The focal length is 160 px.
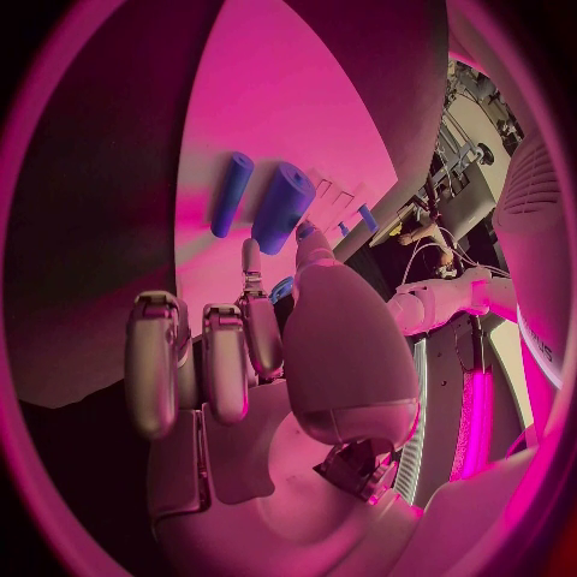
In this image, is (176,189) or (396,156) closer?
(176,189)

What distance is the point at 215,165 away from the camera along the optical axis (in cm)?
8.2

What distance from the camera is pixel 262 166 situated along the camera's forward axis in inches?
4.04

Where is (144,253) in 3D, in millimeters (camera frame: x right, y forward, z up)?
(-106, 95, 21)

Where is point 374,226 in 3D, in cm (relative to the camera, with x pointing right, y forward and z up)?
(15.7, 24.7, 8.5)

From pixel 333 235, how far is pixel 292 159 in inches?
7.98

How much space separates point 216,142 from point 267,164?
0.135 feet

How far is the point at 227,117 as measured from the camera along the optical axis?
63 millimetres

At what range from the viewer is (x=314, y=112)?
3.30 inches

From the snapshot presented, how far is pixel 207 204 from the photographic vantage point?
0.101 metres

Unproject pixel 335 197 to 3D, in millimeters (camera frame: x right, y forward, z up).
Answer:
(55, 155, 76)

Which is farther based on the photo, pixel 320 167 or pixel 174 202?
pixel 320 167

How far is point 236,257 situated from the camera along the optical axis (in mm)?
178

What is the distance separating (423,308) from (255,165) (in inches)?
18.21

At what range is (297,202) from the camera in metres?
0.106

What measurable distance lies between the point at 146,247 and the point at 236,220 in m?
0.076

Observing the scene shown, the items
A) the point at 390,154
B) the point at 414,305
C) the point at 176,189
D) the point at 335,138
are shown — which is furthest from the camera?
the point at 414,305

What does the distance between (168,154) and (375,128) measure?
0.601 ft

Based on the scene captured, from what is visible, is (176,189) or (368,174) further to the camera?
(368,174)

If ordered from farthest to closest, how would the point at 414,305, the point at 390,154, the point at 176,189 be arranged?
the point at 414,305
the point at 390,154
the point at 176,189

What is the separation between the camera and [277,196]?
106 millimetres

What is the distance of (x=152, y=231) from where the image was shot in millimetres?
88

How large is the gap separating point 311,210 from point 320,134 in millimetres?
68
